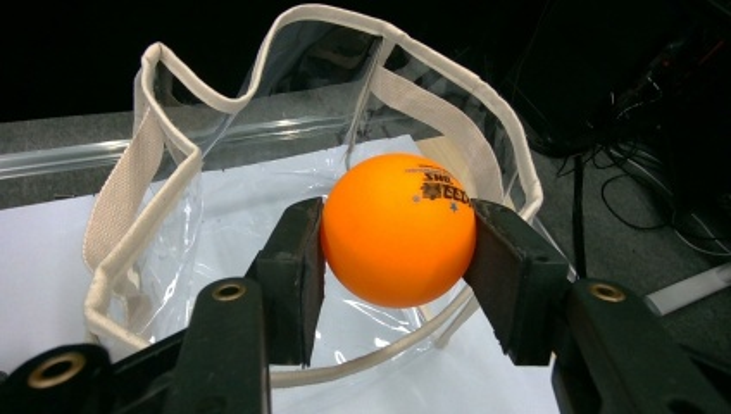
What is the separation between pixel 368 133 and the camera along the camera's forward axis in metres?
0.355

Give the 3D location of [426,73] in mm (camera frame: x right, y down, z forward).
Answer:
(46, -99, 278)

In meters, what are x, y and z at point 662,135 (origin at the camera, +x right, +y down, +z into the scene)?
(1.276, -0.304, 1.591)

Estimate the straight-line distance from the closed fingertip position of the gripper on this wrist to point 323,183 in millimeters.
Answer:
330

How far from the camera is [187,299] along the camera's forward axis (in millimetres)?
335

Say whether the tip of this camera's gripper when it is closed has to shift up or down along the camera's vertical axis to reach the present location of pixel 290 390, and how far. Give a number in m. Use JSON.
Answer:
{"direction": "down", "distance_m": 0.146}

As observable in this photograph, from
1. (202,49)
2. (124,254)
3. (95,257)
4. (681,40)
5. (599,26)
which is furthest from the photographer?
(681,40)

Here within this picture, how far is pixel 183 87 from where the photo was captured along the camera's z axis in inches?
9.70

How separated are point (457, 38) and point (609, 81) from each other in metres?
0.550

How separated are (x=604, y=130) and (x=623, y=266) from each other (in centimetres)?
57.1

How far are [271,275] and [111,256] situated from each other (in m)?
0.107

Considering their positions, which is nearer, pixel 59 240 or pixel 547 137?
pixel 59 240

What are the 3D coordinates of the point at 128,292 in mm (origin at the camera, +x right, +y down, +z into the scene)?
(-96, 35, 151)

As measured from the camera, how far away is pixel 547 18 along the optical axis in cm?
129.1

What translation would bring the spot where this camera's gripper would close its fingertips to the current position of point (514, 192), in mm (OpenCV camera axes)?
(82, -15, 115)

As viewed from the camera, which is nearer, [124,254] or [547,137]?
[124,254]

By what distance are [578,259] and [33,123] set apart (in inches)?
72.59

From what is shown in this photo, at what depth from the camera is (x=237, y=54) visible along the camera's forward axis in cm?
110.1

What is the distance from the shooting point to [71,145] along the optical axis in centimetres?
118.5

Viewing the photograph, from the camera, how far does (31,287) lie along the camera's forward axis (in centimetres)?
31.8

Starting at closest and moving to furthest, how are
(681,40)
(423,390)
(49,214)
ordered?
(423,390), (49,214), (681,40)

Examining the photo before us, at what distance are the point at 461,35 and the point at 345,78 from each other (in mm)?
1174

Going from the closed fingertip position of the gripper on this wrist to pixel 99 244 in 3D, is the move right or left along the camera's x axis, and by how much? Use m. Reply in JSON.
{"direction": "left", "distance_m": 0.151}

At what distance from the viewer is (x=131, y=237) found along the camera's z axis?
5.73 inches

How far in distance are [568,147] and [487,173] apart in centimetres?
141.0

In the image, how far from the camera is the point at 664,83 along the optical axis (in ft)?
4.837

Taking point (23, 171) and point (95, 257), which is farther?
point (23, 171)
